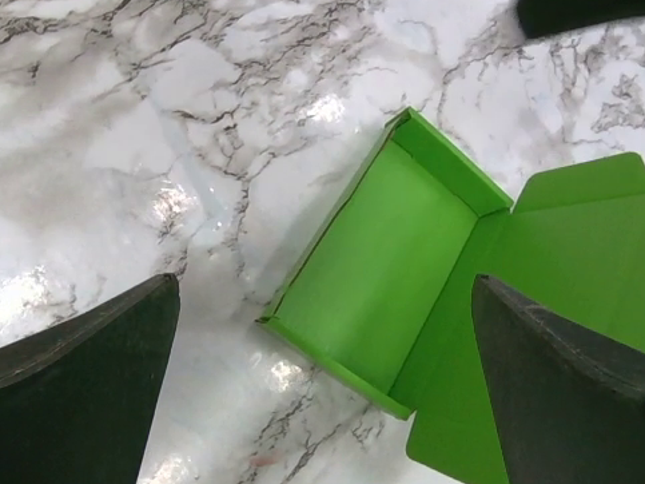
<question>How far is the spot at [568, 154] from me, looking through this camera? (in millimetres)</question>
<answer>About 340 mm.</answer>
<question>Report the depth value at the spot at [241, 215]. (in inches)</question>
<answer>About 9.8 in.</answer>
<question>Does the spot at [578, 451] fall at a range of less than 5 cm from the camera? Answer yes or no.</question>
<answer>No.</answer>
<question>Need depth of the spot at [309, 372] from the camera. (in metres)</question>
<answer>About 0.251 m.</answer>
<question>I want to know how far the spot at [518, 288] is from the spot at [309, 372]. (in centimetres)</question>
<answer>About 10.5 cm.</answer>
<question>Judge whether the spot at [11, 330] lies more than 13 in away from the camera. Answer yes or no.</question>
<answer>No.</answer>
